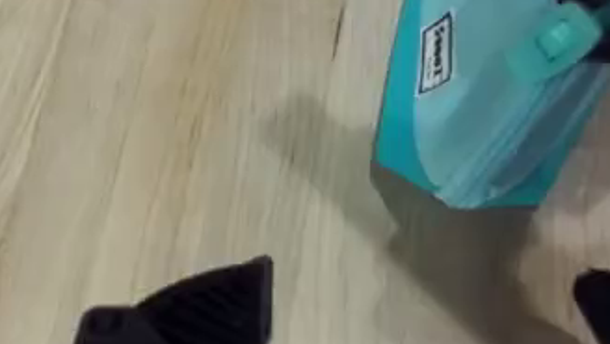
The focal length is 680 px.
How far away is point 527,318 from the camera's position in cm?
28.2

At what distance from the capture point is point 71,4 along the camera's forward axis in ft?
1.157

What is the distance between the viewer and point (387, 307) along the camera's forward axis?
0.938 ft

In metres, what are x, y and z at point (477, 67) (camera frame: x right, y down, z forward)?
(0.063, -0.038, 0.258)

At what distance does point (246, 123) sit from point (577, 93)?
5.64 inches

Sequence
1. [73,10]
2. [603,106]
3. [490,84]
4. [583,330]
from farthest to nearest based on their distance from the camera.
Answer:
[73,10], [603,106], [583,330], [490,84]

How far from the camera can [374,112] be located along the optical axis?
0.322 metres

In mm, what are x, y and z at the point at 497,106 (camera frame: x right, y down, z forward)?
(67, -22, 244)

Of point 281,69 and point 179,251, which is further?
point 281,69

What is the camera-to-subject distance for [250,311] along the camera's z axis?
17.2 centimetres

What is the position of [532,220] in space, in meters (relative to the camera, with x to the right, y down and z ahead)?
(0.099, 0.021, 0.299)

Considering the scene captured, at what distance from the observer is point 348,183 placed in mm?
309

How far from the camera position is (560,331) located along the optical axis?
28.0 cm

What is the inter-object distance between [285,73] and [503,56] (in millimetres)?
118

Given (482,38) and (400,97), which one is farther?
(400,97)

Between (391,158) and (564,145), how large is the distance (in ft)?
0.236

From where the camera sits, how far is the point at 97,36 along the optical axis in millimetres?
344

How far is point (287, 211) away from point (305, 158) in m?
0.027

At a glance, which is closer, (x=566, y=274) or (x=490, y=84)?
(x=490, y=84)

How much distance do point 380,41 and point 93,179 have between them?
152 millimetres

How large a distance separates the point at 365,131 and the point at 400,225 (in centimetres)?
4.9

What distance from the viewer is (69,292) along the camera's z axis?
0.293 meters

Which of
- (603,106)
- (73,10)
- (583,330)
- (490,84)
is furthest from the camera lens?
(73,10)
